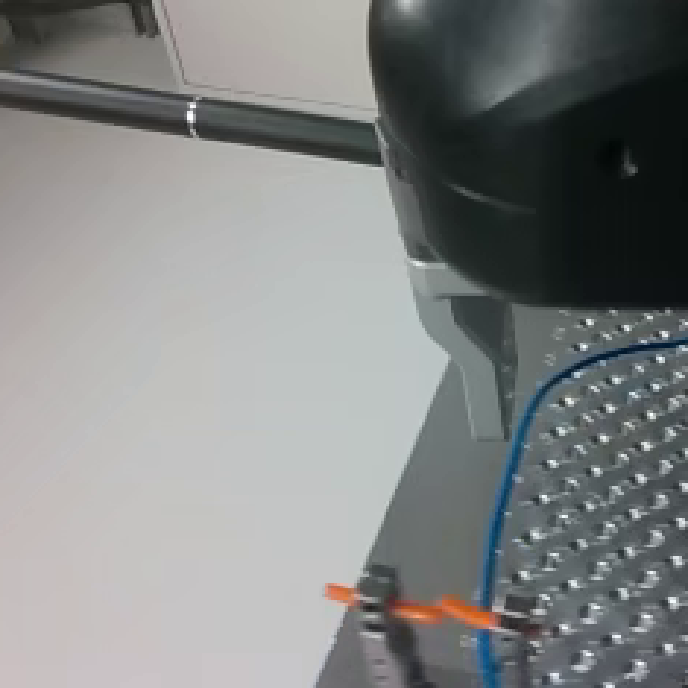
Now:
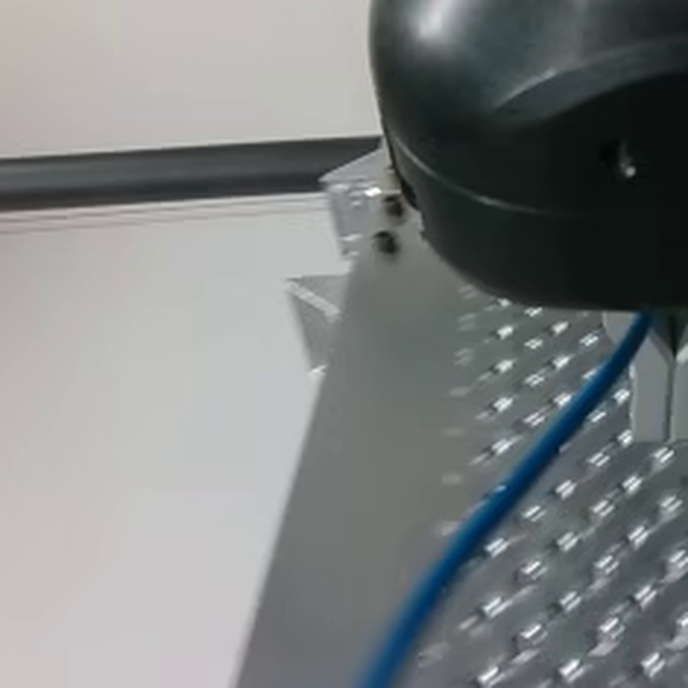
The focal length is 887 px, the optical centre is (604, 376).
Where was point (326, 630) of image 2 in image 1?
[425, 524]
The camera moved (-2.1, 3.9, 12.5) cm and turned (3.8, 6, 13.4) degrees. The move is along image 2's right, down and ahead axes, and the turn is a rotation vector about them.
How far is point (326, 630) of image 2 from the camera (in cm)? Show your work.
Match in image 1: (425, 524)
Lens distortion: small
Corrected for the turn = (425, 524) rotated by (-3.8, -6, -13.4) degrees = (372, 640)
Disparity in x = 372 − 326 = 46 px
Pixels from centre = 372 − 604 = -232 px
Depth = (focal length × move right − pixels from centre × move ahead) ÷ disparity = (887 × (-2.1) − (-232) × 12.5) ÷ 46 = (-1862.7 − (-2900)) ÷ 46 = 1037.3 ÷ 46 = 22.6 cm
